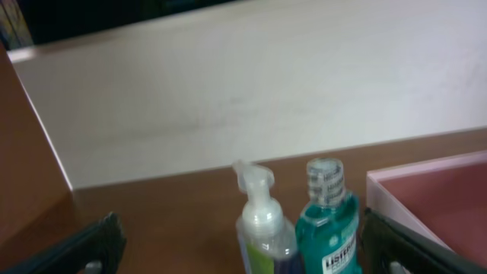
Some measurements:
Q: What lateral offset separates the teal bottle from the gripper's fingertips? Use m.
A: right: 0.07
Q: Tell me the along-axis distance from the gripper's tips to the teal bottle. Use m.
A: 0.09
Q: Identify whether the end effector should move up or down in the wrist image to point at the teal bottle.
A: down
